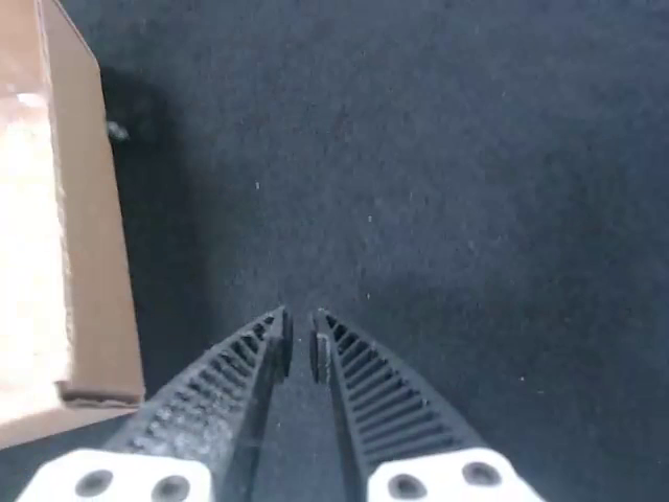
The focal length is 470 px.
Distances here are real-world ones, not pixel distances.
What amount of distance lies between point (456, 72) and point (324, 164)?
6.5cm

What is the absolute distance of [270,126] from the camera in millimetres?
191

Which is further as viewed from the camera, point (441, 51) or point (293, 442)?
point (441, 51)

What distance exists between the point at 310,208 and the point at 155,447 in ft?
0.367

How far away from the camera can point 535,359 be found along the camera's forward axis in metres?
0.160

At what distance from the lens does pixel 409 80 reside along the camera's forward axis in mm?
191

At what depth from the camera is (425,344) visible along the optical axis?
0.163 metres

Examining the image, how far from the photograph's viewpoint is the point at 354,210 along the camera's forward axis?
177 mm

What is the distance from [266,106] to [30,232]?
0.334ft

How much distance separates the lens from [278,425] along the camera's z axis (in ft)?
0.514

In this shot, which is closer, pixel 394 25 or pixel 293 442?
pixel 293 442

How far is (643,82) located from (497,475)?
0.178m

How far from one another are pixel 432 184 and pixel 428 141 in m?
0.018

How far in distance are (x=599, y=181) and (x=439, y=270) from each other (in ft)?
0.223

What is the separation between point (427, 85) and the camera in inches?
7.47

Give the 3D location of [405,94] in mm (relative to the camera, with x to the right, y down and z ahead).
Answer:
(31, -60, 189)

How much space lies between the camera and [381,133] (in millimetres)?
186

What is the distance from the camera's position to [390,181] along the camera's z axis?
0.180 meters

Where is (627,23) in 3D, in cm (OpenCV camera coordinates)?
(12.2, -9.1, 19.3)

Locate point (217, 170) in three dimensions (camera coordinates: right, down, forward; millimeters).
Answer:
(-43, -29, 187)

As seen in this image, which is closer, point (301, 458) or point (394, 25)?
point (301, 458)
